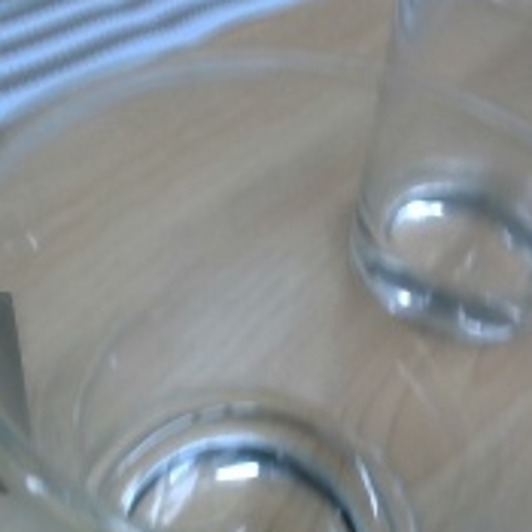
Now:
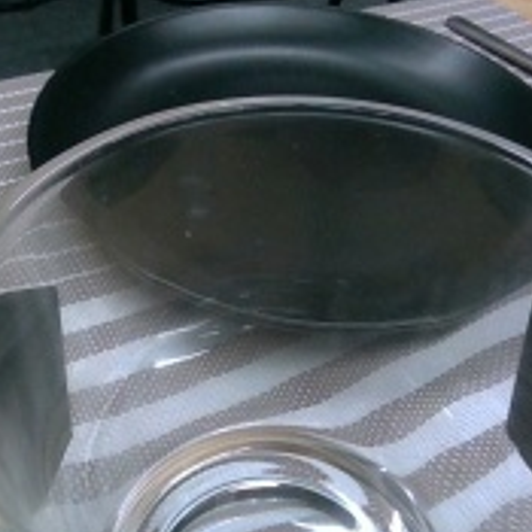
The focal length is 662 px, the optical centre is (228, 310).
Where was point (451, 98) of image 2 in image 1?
out of view
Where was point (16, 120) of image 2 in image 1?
out of view
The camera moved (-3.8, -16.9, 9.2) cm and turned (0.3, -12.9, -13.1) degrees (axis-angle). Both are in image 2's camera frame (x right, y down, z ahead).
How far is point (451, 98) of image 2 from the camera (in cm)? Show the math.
In image 1: out of view, so can't triangulate
Estimated depth: about 29.5 cm
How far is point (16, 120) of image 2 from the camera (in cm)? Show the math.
In image 1: out of view, so can't triangulate
Estimated depth: about 28.8 cm
